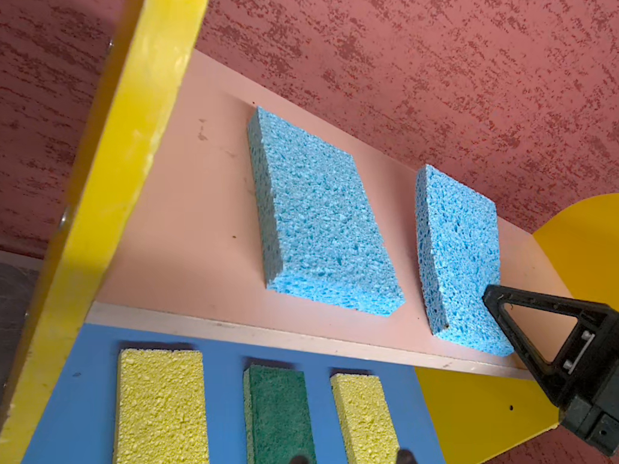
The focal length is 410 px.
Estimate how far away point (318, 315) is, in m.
0.193
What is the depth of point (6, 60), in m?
0.381
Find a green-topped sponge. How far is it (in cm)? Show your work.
Pixel: (278, 428)
Edges: (246, 429), (310, 425)
Apparent size = √((310 - 246)² + (429 - 425)²) = 64 px
Physical size ≈ 7.1 cm
Depth = focal length × physical size / apparent size = 410 × 7.1 / 64 = 45.5 cm
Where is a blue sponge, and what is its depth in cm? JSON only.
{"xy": [322, 243], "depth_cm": 20.3}
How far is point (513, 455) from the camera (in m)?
0.845
